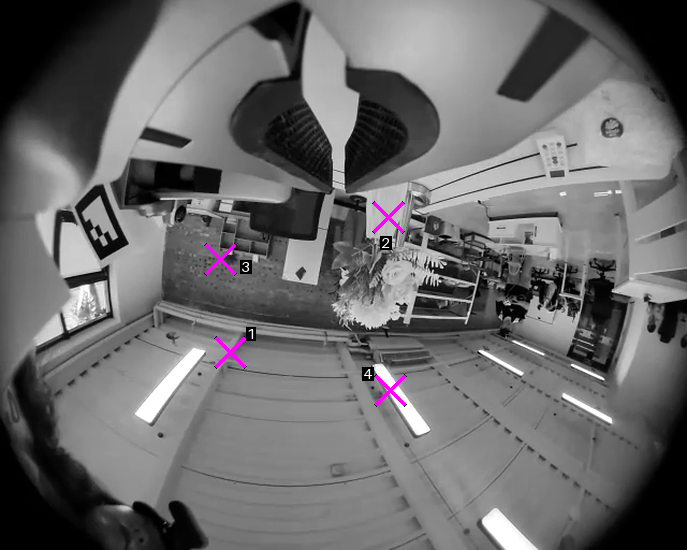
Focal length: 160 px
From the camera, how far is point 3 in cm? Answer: approx. 249 centimetres
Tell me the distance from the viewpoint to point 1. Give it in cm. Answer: approx. 198 centimetres
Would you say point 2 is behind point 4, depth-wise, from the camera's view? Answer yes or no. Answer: no
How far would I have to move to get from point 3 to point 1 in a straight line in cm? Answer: approx. 159 centimetres
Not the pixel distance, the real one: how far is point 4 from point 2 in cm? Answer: approx. 213 centimetres
